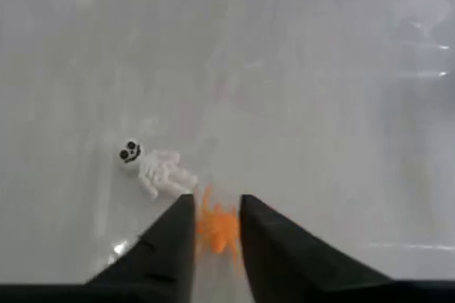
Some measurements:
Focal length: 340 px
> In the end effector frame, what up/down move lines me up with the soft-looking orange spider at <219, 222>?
1.9 cm down
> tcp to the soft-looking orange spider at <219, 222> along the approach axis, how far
Roughly 2.8 cm
